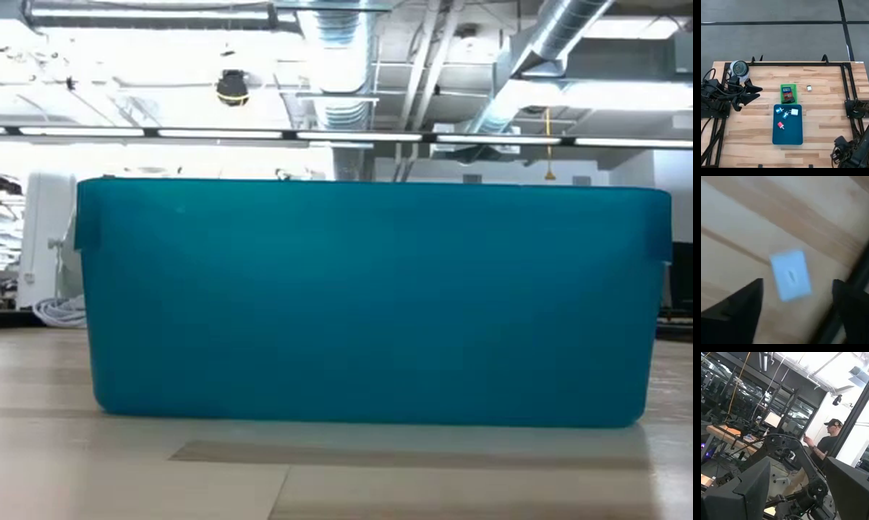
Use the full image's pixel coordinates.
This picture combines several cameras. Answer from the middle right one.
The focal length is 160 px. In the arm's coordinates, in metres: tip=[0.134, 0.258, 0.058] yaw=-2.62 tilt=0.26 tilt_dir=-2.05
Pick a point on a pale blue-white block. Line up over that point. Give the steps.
Pale blue-white block: at (791, 275)
Going straight down, the gripper lands at: (779, 261)
Gap right in the picture ≈ 0.014 m
Gap up in the picture ≈ -0.018 m
Picture right, in the arm's axes = (cos(yaw), sin(yaw)) = (cos(-2.62), sin(-2.62)) = (-0.867, -0.498)
Picture up, in the arm's axes = (-sin(yaw), cos(yaw)) = (0.498, -0.867)
Move = gap right * picture right + gap up * picture up = 0.014 * (-0.867, -0.498) + (-0.018) * (0.498, -0.867) = (-0.021, 0.009) m
Target = tip + move = (0.134, 0.258) + (-0.021, 0.009) = (0.113, 0.267) m
Distance to move = sqrt((-0.021)^2 + 0.009^2) = 0.023 m
Lined up already (within 0.02 m)? 0.023 >= 0.02, so no
